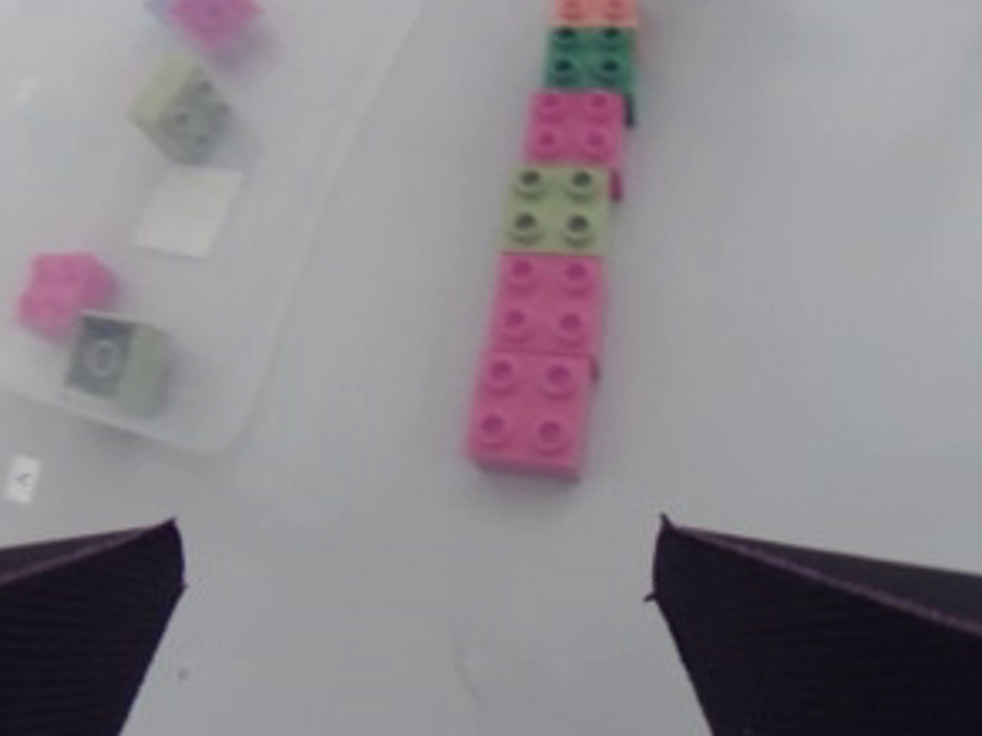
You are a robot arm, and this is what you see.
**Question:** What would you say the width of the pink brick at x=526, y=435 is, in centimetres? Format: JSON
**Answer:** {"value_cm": 3.2}

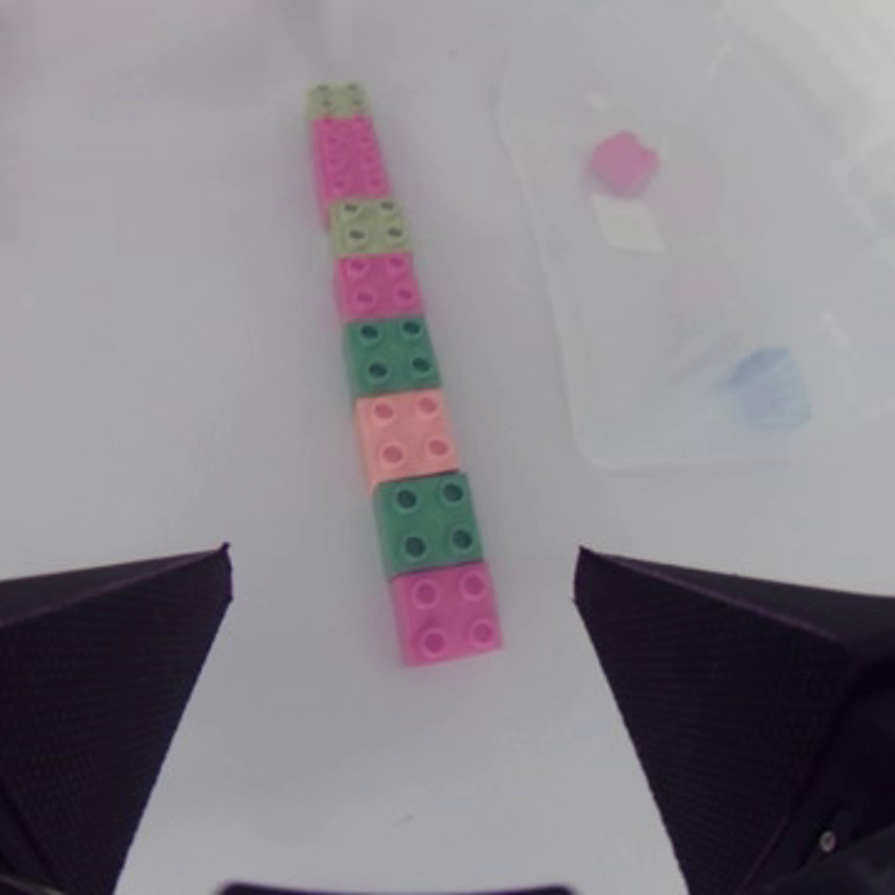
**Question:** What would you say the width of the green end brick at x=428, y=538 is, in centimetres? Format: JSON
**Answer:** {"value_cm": 3.2}

